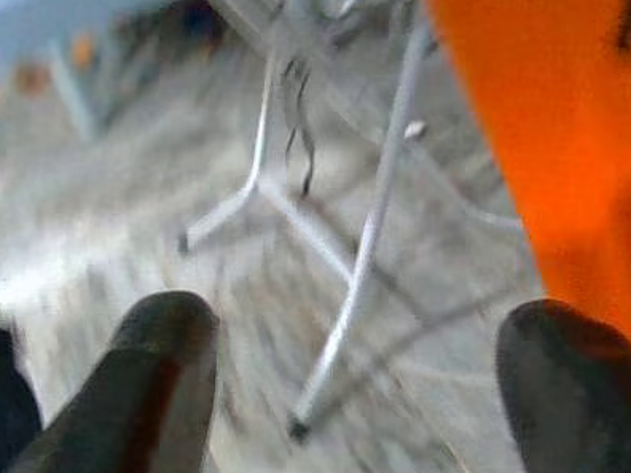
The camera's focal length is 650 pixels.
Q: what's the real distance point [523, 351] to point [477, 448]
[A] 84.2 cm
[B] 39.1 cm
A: [A] 84.2 cm
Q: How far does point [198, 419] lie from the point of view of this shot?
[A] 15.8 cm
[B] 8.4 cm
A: [B] 8.4 cm
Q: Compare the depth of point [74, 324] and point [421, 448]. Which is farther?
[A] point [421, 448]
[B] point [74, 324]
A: [B] point [74, 324]
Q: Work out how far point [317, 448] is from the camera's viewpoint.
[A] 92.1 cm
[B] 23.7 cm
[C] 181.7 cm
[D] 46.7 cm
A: [A] 92.1 cm
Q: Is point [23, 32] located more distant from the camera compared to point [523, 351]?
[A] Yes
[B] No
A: [A] Yes
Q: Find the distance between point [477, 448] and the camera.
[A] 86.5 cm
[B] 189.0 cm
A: [A] 86.5 cm
